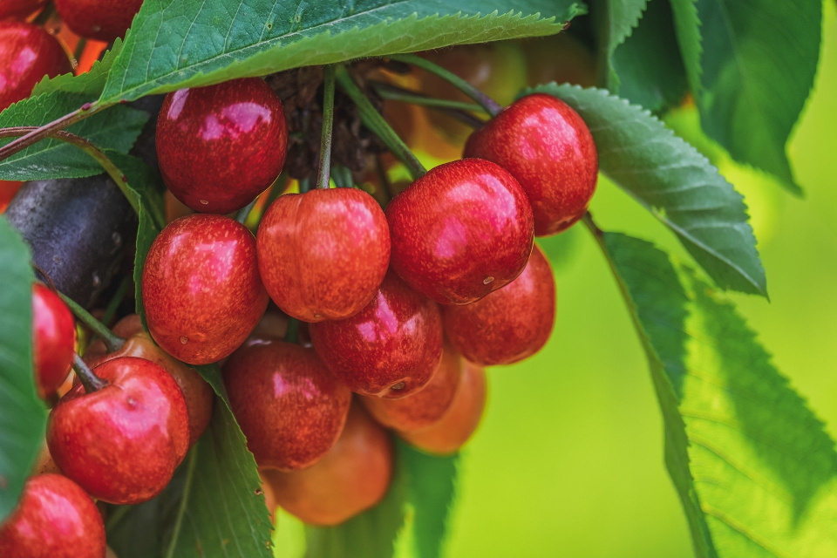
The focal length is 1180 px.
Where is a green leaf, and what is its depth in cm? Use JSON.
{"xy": [671, 185], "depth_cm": 22.5}
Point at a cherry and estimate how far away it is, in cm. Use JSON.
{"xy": [201, 288], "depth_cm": 18.1}
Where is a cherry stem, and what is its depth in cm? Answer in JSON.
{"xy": [326, 129], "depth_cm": 19.6}
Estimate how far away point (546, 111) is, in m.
0.203
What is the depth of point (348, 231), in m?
0.179
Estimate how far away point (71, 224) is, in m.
0.204
